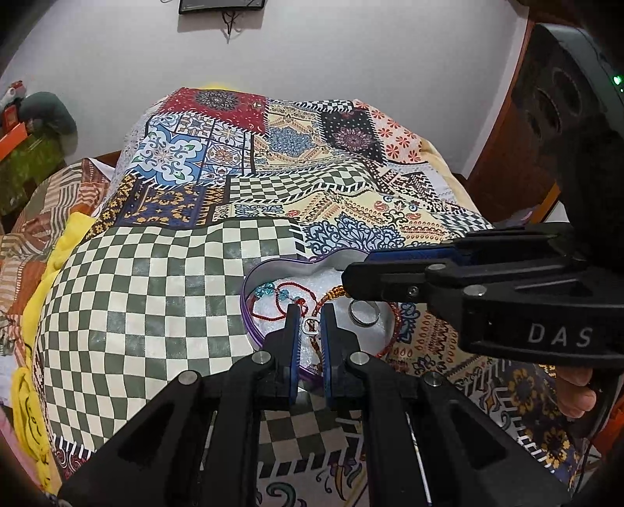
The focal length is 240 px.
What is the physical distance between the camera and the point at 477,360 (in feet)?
0.424

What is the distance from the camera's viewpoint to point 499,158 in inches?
54.68

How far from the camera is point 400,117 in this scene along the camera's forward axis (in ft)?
4.441

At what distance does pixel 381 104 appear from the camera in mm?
1256

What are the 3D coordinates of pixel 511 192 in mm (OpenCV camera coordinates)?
(1514, -446, 1314)

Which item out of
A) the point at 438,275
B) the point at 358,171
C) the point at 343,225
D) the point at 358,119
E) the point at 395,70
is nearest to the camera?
the point at 438,275

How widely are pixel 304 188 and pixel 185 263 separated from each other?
0.176 metres

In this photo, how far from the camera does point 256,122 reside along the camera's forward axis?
468 mm

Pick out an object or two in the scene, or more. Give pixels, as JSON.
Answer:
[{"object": "small silver ring", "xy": [311, 325]}]

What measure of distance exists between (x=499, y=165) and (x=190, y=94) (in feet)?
6.800

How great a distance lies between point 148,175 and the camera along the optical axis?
0.856ft

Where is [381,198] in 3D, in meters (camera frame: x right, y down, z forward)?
(0.082, -0.063, 0.272)

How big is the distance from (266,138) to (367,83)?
3.587 feet

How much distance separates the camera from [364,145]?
1.749ft

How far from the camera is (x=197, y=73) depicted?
0.848m

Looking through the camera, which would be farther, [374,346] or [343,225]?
[343,225]

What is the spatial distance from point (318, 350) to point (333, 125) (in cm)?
57.7

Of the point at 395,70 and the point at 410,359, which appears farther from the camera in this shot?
the point at 395,70
